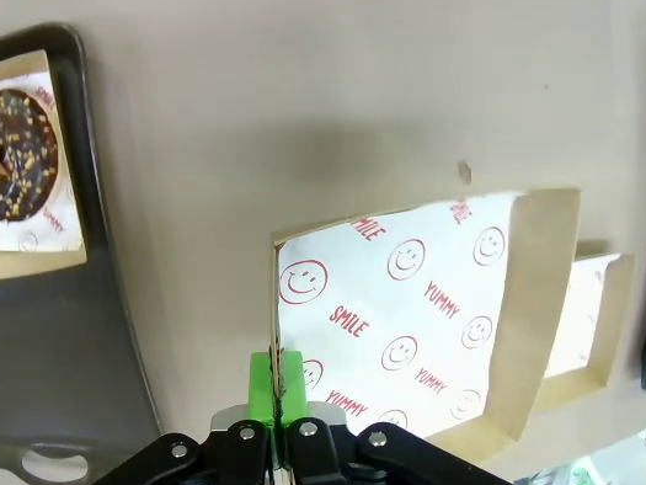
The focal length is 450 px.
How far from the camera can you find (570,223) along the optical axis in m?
0.17

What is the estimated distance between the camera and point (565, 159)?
329 millimetres

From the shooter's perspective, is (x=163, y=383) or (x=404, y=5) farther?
(x=163, y=383)

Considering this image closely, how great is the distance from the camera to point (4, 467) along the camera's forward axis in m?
0.34

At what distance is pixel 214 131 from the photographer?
0.29 meters

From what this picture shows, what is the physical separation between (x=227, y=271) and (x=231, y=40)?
0.548 ft

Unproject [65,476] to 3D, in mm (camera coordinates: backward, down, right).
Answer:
(-358, 242, -257)

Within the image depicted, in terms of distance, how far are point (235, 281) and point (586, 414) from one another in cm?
42.1

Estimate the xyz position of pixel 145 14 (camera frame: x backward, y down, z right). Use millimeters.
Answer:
(-264, -159, -120)

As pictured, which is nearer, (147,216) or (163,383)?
(147,216)

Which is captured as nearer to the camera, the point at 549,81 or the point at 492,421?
the point at 492,421

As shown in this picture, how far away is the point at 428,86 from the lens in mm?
303

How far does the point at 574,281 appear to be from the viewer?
354 millimetres

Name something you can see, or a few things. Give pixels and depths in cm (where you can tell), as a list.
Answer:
- brown tray (86, 341): 32.5 cm
- paper-lined cardboard box (431, 307)

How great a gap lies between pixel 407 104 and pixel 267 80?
0.10 m

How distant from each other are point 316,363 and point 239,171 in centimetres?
17.8

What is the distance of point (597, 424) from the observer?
438 mm

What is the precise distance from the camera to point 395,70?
0.975ft
